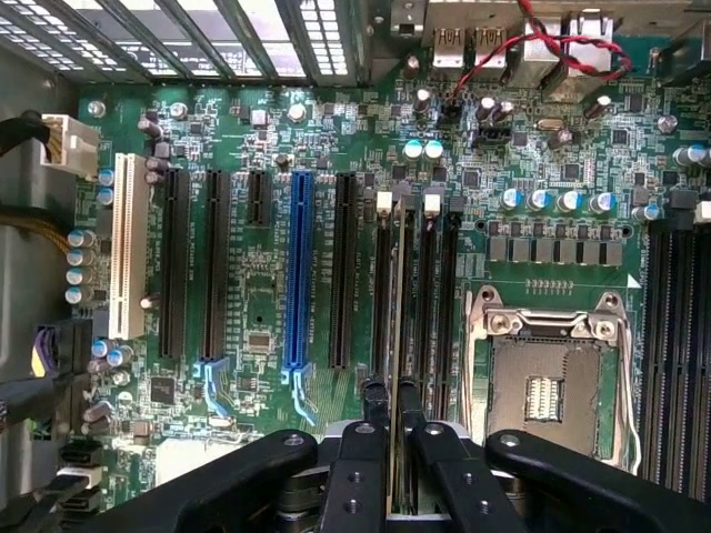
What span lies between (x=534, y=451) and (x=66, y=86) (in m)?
0.250

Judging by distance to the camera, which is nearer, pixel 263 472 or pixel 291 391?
pixel 263 472

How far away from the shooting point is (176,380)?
0.214 m

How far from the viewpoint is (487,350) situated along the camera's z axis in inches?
8.00

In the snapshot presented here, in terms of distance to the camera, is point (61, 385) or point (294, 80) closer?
point (61, 385)

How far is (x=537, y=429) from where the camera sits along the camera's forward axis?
20.0cm

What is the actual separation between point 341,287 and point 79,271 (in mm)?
126

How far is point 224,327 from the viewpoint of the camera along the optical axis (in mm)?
211

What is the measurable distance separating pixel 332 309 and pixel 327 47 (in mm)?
109

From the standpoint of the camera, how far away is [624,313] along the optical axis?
0.198m

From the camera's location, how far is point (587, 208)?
7.88 inches

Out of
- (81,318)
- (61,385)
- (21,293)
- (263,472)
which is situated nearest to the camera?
(263,472)

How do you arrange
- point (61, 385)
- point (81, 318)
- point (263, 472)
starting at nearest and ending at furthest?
point (263, 472), point (61, 385), point (81, 318)

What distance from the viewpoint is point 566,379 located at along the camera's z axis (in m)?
0.200

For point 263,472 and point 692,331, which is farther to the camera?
point 692,331

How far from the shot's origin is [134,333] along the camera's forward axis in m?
0.205

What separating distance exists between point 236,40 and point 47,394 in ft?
0.496

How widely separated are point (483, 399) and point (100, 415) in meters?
0.184

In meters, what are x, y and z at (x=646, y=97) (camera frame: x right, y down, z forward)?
(0.134, -0.080, 0.199)

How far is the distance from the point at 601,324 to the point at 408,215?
0.099m

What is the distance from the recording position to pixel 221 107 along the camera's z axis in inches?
8.29

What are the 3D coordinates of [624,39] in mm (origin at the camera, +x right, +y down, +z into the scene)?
(117, -100, 187)

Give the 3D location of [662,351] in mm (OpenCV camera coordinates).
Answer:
(141, 37, 197)
